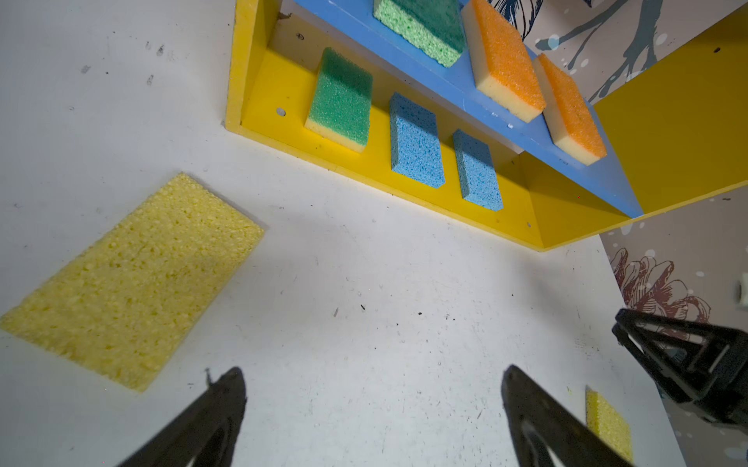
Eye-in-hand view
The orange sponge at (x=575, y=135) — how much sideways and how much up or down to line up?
right 207 millimeters and up 47 millimeters
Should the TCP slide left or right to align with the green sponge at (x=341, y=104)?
left
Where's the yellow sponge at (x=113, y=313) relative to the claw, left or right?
left
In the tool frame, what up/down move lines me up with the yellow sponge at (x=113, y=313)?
down 25 millimeters
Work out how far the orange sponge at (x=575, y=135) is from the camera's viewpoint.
263 millimeters
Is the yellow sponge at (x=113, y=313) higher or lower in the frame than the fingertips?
higher
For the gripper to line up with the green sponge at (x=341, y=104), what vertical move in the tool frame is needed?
up 71 millimeters
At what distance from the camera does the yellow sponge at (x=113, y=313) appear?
156 millimeters
